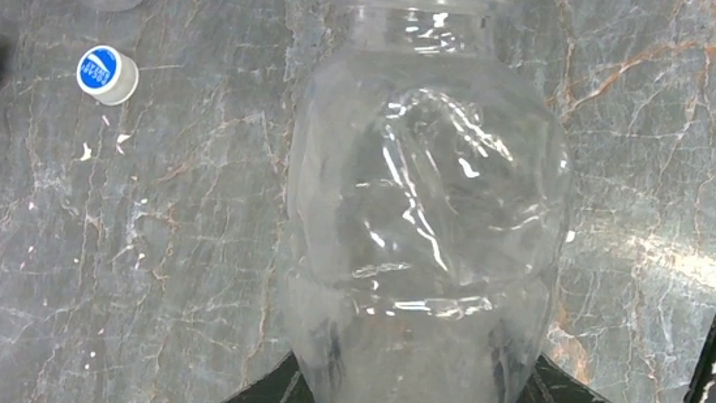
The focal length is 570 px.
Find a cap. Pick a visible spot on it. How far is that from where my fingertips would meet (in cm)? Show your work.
Where the fingertips would meet: pixel (420, 337), depth: about 14.9 cm
Cap: pixel (106, 68), depth: about 31.6 cm
Forward = object depth - fingertip depth = 31.6 - 14.9 = 16.7 cm
Right of the fingertips: about -18.0 cm
Down from the fingertips: about -13.1 cm
Straight-line distance = sqrt(forward^2 + right^2 + down^2) = sqrt(16.7^2 + (-18.0)^2 + (-13.1)^2) = 27.8 cm
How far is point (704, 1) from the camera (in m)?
0.27
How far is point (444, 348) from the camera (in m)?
0.08
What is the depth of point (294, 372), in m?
0.11
